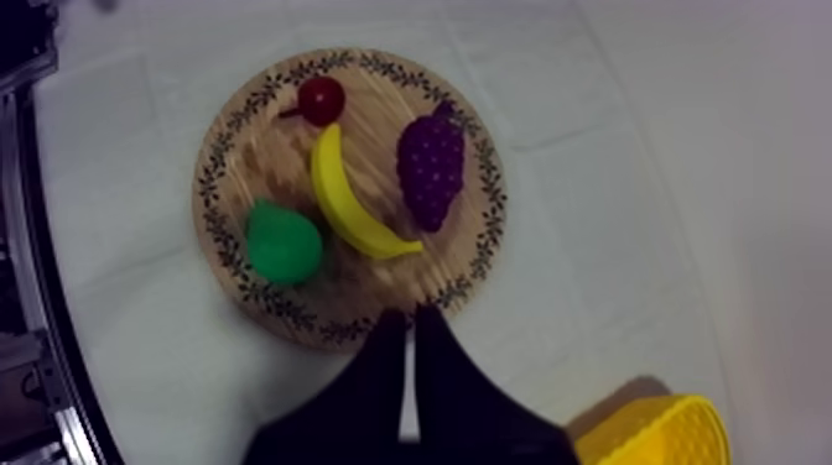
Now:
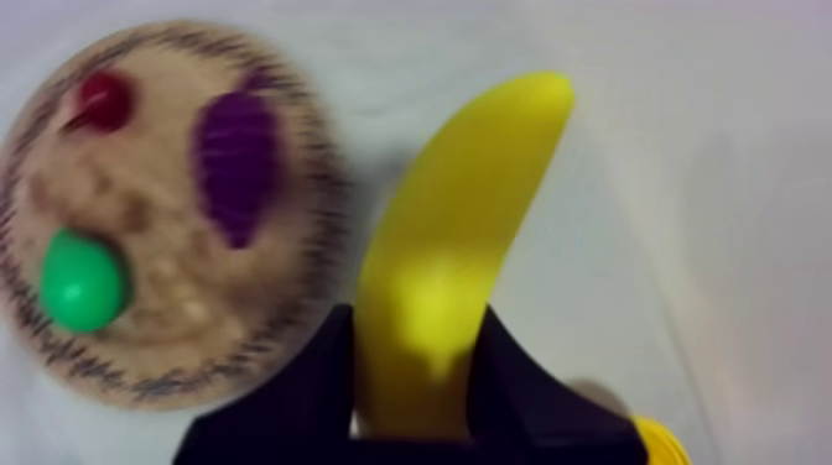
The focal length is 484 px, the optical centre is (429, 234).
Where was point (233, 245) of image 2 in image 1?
[418, 228]
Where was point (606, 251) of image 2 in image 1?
[669, 272]
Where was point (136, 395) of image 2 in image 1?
[325, 335]
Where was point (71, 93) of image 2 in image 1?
[282, 90]
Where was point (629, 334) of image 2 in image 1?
[681, 339]
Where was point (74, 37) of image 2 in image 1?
[285, 44]
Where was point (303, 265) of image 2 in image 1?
[468, 250]
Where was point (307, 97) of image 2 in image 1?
[478, 129]
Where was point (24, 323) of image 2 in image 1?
[225, 263]
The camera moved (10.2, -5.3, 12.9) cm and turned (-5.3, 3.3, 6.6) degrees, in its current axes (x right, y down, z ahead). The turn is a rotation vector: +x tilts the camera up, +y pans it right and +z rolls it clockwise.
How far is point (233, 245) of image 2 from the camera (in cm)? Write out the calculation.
In image 1: (418, 228)
Lens distortion: too large to triangulate
Depth ≈ 32.8 cm
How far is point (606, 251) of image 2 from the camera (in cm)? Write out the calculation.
In image 1: (669, 272)
Lens distortion: too large to triangulate
Depth ≈ 43.7 cm
